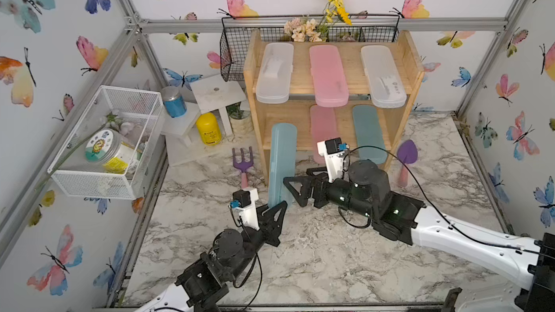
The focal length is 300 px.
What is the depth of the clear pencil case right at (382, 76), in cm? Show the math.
Edges: (366, 80), (399, 72)
Physical span ≈ 7.8 cm
Apparent span = √((399 - 366)² + (80 - 72)²) = 34 px
Depth = focal length · physical span / apparent span = 300 · 7.8 / 34 = 68.8 cm
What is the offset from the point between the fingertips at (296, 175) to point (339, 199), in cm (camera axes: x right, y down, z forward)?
9.3, 4.1, -8.8
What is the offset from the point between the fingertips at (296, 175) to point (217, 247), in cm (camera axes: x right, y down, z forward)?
-14.3, 11.8, -15.4
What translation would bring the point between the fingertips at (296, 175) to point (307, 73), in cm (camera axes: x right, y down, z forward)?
2.8, -24.3, 0.0
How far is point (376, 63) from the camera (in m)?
0.737
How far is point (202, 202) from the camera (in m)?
0.982
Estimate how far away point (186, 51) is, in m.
1.048
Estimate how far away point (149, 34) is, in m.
0.994
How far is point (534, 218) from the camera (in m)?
0.861
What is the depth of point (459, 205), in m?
0.974
